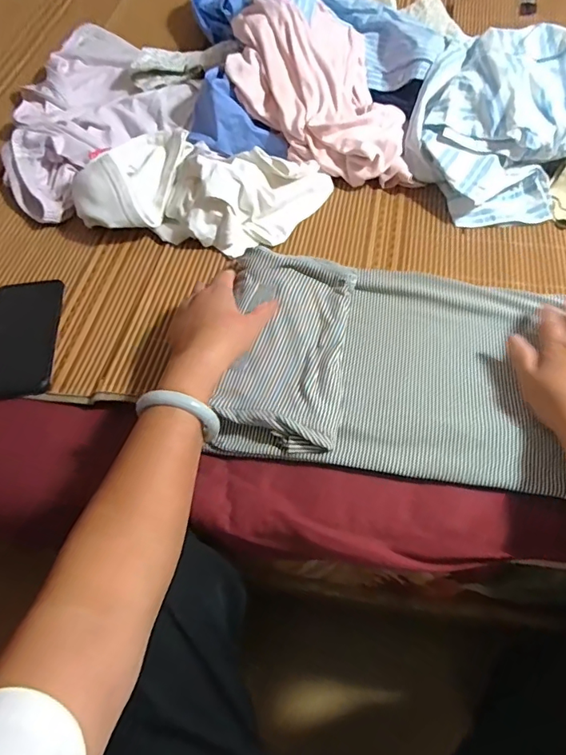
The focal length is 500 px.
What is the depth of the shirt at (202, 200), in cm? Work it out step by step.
Endpoints: (83, 167), (311, 215)
True span ≈ 30.5 cm
Span in the image = √((311 - 83)² + (215 - 167)²) = 233 px
Depth = focal length × true span / span in the image = 500 × 30.5 / 233 = 65.5 cm
